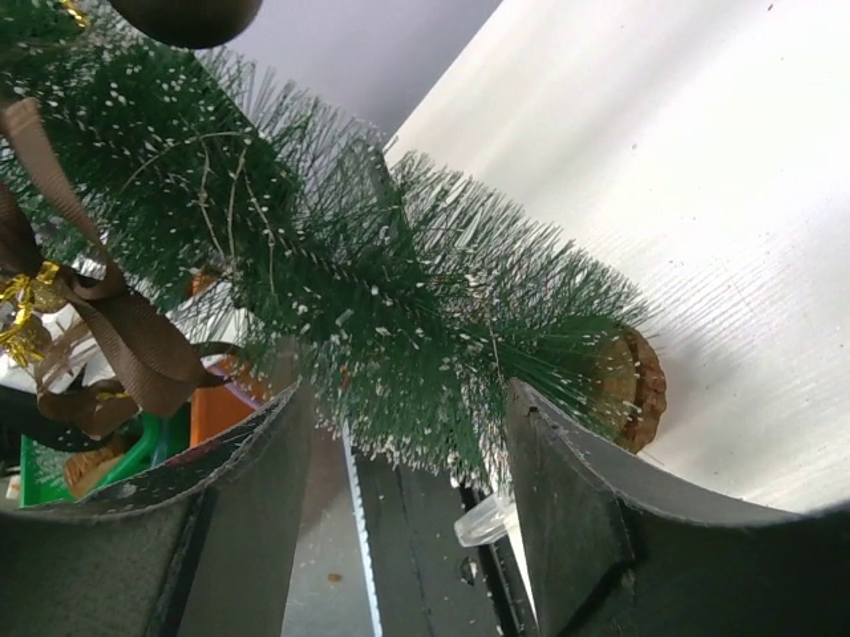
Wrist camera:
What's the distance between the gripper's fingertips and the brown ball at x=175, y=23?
Roughly 0.128 m

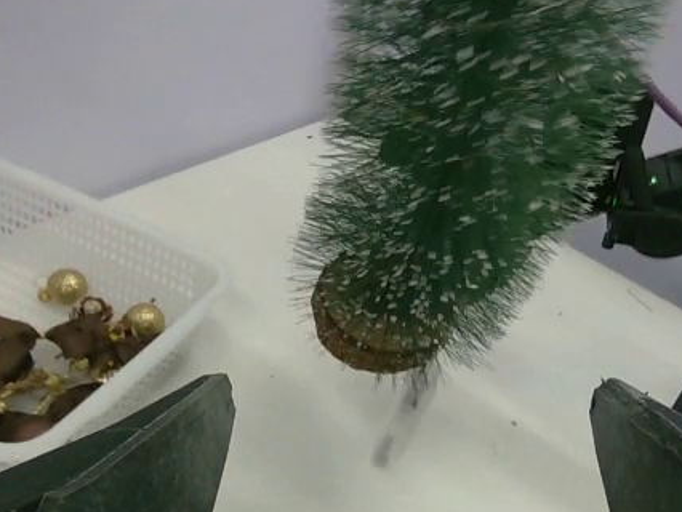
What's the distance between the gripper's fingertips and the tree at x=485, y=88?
Roughly 0.114 m

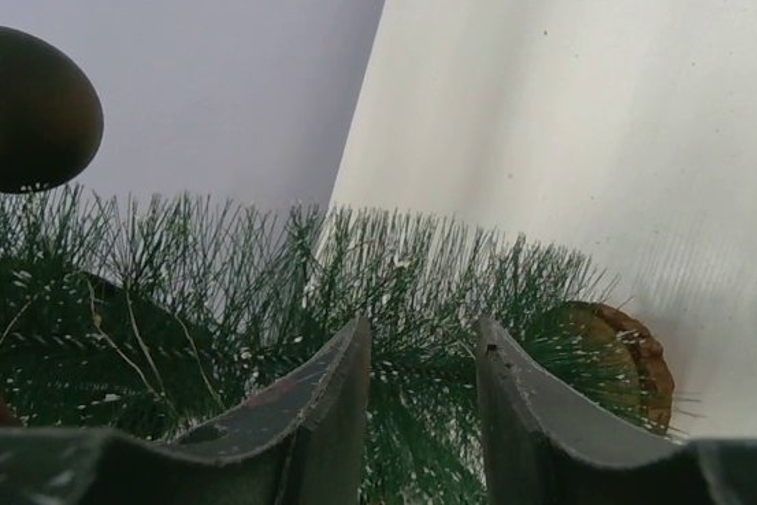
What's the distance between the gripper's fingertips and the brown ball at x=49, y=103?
Roughly 0.122 m

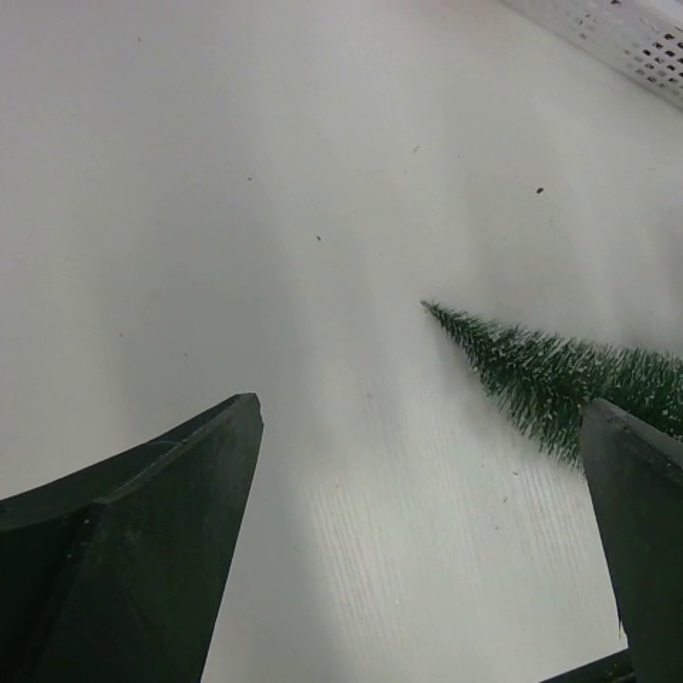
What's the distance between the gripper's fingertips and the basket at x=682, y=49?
Roughly 0.355 m

